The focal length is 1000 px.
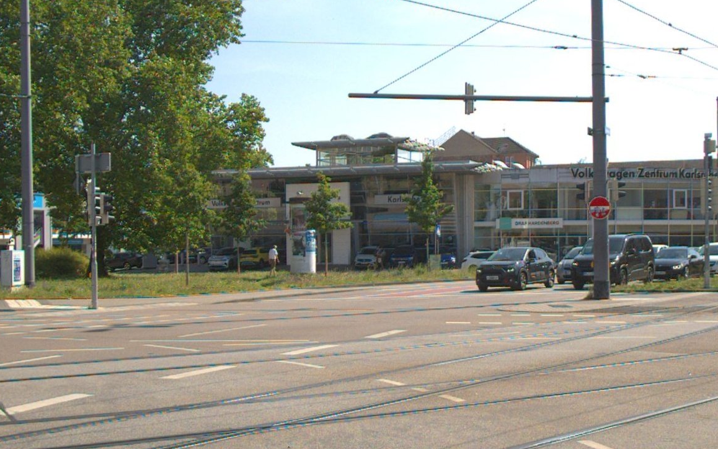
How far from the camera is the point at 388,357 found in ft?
46.7

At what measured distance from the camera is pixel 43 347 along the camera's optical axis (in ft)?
53.7

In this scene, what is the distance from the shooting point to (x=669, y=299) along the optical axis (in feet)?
87.8

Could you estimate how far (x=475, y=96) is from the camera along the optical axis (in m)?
29.7

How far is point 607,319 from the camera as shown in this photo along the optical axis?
820 inches

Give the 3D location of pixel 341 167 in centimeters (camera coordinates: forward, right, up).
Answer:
(7806, -132, 423)

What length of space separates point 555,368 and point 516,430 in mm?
4501

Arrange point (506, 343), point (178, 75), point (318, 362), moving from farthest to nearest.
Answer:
1. point (178, 75)
2. point (506, 343)
3. point (318, 362)

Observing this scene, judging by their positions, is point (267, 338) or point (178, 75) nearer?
point (267, 338)

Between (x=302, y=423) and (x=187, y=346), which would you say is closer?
(x=302, y=423)

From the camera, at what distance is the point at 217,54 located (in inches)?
2299

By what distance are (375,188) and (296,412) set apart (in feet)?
227

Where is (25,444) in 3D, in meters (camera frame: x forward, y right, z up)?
(8.23, -2.73, -1.72)

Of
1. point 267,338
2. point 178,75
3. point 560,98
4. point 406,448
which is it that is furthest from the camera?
point 178,75

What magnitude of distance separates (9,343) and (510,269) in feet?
69.0

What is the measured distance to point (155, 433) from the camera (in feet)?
28.1

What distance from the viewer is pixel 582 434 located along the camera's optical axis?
27.2 feet

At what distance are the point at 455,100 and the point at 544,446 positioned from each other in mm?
22757

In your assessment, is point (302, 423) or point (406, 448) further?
point (302, 423)

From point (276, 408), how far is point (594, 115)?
784 inches

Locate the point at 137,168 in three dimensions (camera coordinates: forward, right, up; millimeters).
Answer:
(49804, -10931, 2610)

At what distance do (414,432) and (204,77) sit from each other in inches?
2007

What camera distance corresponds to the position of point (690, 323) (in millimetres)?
19450
